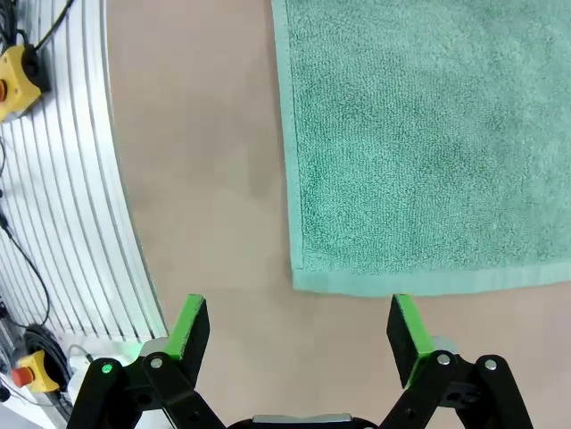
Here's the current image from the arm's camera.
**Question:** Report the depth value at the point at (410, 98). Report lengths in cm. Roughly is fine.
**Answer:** 16 centimetres.

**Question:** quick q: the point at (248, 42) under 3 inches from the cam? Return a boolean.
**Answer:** false

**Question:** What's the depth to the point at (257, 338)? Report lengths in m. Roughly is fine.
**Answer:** I'd estimate 0.22 metres.

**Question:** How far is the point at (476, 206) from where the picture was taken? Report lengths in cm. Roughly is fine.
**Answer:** Somewhere near 17 centimetres.

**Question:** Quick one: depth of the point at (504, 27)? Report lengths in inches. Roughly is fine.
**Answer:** Roughly 5 inches.

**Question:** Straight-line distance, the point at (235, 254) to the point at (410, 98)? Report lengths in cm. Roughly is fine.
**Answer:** Straight line: 14 centimetres.

